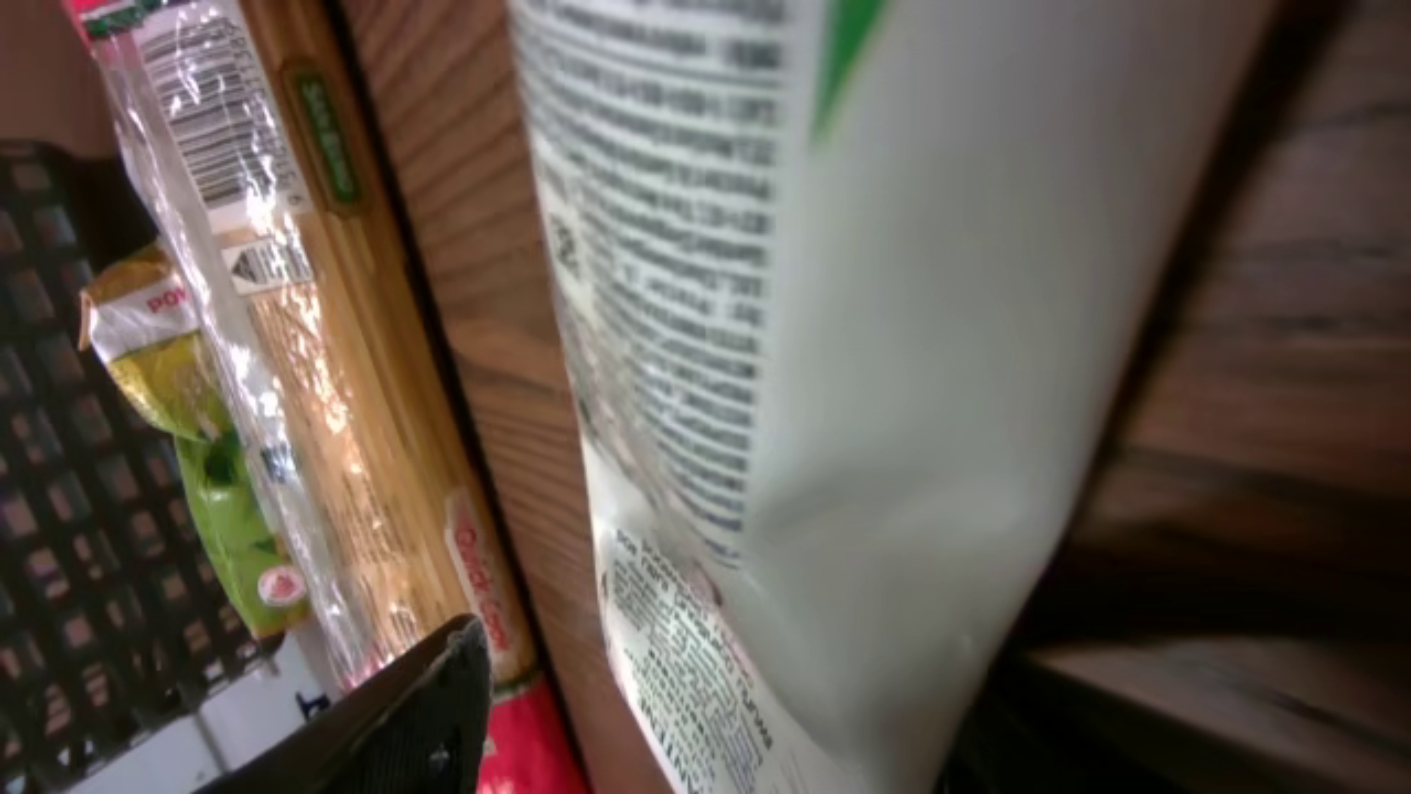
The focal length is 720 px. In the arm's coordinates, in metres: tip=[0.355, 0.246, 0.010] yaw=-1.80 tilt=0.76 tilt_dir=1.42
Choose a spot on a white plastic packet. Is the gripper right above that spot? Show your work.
White plastic packet: pixel (865, 184)
Spot straight below the gripper: (810, 565)
Offset right in the picture ~ 0.017 m
Offset up in the picture ~ 0.064 m
Picture right, in the arm's axes = (cos(yaw), sin(yaw)) = (cos(-1.80), sin(-1.80)) = (-0.227, -0.974)
Picture up, in the arm's axes = (-sin(yaw), cos(yaw)) = (0.974, -0.227)
Move = offset right * picture right + offset up * picture up = 0.017 * (-0.227, -0.974) + 0.064 * (0.974, -0.227) = (0.058, -0.031) m
New position = tip + move = (0.355, 0.246) + (0.058, -0.031) = (0.413, 0.215) m
Distance to move = sqrt(0.058**2 + (-0.031)**2) = 0.066 m
Lined up (within 0.02 m)? 0.066 >= 0.02, so no
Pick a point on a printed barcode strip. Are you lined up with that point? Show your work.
Printed barcode strip: pixel (199, 56)
Spot straight below the gripper: (810, 565)
Offset right in the picture ~ -0.145 m
Offset up in the picture ~ 0.069 m
Picture right, in the arm's axes = (cos(yaw), sin(yaw)) = (cos(-1.80), sin(-1.80)) = (-0.227, -0.974)
Picture up, in the arm's axes = (-sin(yaw), cos(yaw)) = (0.974, -0.227)
Move = offset right * picture right + offset up * picture up = -0.145 * (-0.227, -0.974) + 0.069 * (0.974, -0.227) = (0.100, 0.126) m
New position = tip + move = (0.355, 0.246) + (0.100, 0.126) = (0.455, 0.372) m
Distance to move = sqrt(0.100**2 + 0.126**2) = 0.161 m
Lined up (within 0.02 m)? 0.161 >= 0.02, so no
